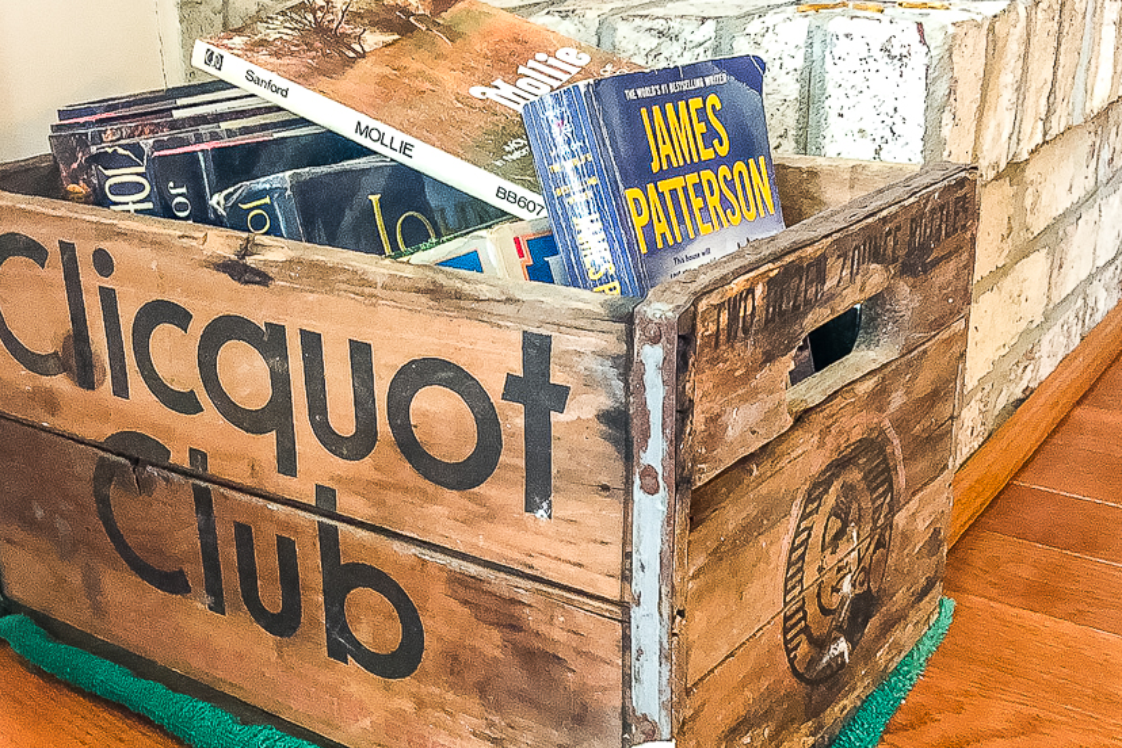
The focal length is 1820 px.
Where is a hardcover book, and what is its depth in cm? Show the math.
Pixel: (412, 75)
Edge pixels: (197, 42), (632, 67)
Span in pixels = √((632 − 197)² + (67 − 42)²) = 436 px
Real span ≈ 23.4 cm
Distance = focal length × real span ÷ span in pixels = 1820 × 23.4 ÷ 436 = 97.7 cm
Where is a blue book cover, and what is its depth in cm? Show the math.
Pixel: (656, 170)
Edge pixels: (550, 216), (764, 123)
Span in pixels = √((764 − 550)² + (216 − 123)²) = 233 px
Real span ≈ 11.3 cm
Distance = focal length × real span ÷ span in pixels = 1820 × 11.3 ÷ 233 = 88.3 cm
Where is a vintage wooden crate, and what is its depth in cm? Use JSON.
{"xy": [472, 492], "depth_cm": 83.3}
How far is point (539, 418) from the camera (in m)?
0.81
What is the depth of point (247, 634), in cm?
93.5
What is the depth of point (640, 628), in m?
0.80
